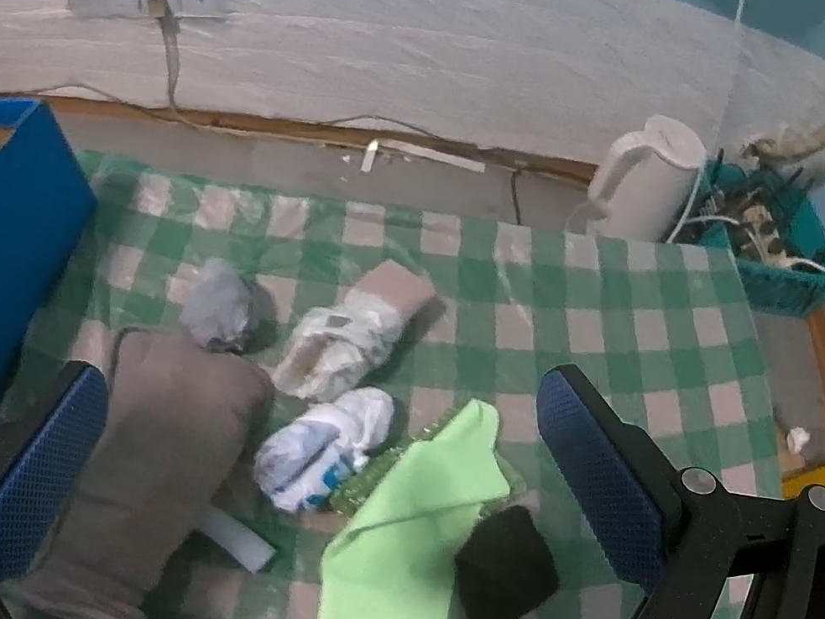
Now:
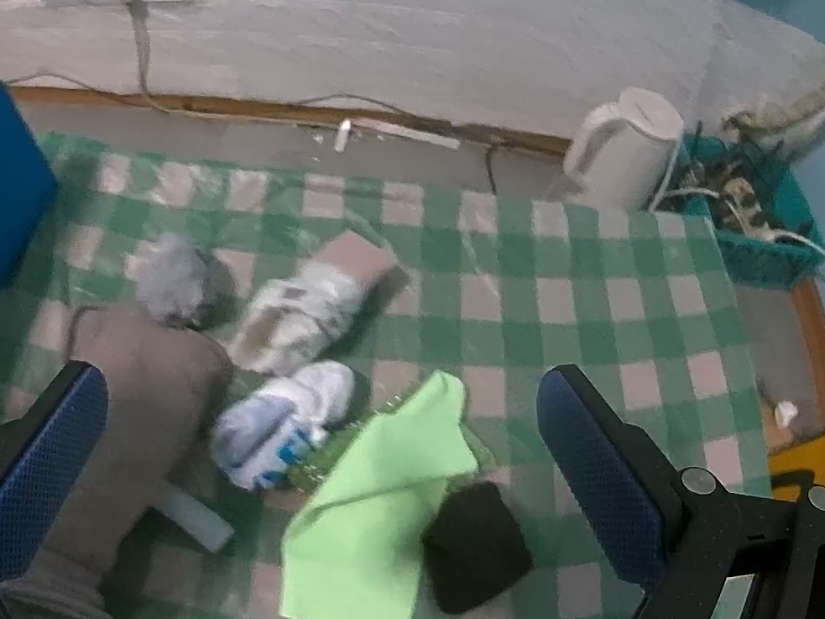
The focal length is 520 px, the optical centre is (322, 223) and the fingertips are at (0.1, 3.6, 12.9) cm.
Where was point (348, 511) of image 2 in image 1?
[386, 533]
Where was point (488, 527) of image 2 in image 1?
[518, 549]
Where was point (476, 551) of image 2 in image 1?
[506, 572]
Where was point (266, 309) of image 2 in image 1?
[311, 337]
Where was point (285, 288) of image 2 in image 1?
[329, 316]
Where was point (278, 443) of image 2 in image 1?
[321, 468]
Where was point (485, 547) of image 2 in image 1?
[514, 569]
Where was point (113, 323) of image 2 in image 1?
[156, 346]
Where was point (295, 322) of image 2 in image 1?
[340, 351]
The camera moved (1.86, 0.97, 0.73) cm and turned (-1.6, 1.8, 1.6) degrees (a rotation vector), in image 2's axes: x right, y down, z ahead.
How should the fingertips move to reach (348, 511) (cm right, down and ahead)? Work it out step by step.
Match in image 1: (386, 533)
Lens distortion: too large to triangulate
Estimated depth ≈ 25.2 cm
Right of the camera ≈ 1.4 cm
Down from the camera ≈ 15.8 cm
Offset = (right, down, depth) - fingertips = (1.4, 15.8, 25.2) - (0.1, 3.6, 12.9) = (1.3, 12.2, 12.3) cm
Between the fingers? no
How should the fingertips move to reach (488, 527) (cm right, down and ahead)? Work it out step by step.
Match in image 1: (518, 549)
Lens distortion: too large to triangulate
Estimated depth ≈ 22.4 cm
Right of the camera ≈ 8.5 cm
Down from the camera ≈ 15.7 cm
Offset = (right, down, depth) - fingertips = (8.5, 15.7, 22.4) - (0.1, 3.6, 12.9) = (8.4, 12.1, 9.5) cm
Between the fingers? no
